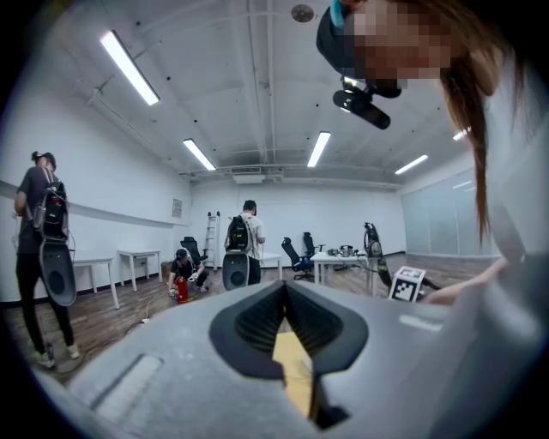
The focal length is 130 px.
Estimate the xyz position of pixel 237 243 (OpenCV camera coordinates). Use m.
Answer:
(-0.462, 0.286, 1.389)

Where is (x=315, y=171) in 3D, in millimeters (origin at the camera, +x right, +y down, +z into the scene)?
(1138, -1448, 3810)

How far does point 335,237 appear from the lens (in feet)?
12.465

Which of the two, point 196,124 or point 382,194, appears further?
point 382,194

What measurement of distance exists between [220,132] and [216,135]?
135mm

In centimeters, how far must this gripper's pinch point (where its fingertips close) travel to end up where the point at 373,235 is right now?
155.8

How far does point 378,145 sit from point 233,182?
15.114 ft

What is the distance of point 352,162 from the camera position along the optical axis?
12.951ft

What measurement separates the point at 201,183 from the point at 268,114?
3086 millimetres

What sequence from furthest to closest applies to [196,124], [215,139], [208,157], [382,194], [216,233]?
[382,194] → [216,233] → [208,157] → [215,139] → [196,124]

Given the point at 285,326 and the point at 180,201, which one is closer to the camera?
the point at 285,326

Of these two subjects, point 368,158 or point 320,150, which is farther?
point 368,158

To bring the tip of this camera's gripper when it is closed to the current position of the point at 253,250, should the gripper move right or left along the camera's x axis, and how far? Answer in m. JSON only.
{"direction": "left", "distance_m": 0.290}

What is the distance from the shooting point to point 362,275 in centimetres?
248.7

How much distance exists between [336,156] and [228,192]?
11.872 ft

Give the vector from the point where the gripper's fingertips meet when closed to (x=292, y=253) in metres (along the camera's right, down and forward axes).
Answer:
(0.296, 0.707, 2.558)

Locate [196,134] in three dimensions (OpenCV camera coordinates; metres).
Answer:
(-1.792, -1.815, 2.240)

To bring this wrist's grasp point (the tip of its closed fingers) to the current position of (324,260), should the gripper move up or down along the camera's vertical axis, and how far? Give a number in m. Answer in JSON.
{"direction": "down", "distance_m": 0.477}

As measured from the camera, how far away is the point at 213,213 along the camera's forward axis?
3757 mm

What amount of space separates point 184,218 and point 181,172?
4.555 ft

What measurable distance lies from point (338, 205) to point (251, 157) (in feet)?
9.953

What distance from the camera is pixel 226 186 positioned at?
12.736 feet

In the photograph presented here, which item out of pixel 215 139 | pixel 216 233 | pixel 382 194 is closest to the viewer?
pixel 215 139

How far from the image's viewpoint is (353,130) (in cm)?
258.3

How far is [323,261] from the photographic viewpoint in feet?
4.961

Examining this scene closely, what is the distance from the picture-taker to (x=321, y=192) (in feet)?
13.020

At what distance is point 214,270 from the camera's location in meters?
3.341
